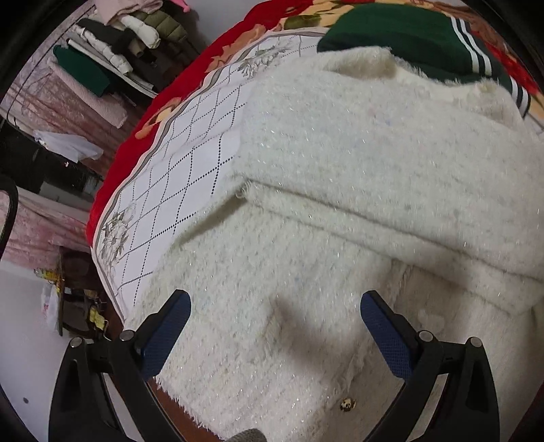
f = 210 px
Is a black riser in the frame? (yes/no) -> no
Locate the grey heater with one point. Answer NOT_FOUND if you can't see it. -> NOT_FOUND
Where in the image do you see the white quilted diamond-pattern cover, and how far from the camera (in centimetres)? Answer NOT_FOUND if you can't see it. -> (177, 170), 30.3 centimetres
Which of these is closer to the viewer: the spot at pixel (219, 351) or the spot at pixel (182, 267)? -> It looks like the spot at pixel (219, 351) is nearer.
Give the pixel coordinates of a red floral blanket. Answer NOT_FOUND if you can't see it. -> (190, 91)
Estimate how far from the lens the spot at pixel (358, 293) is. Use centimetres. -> About 15.0 centimetres from the camera.
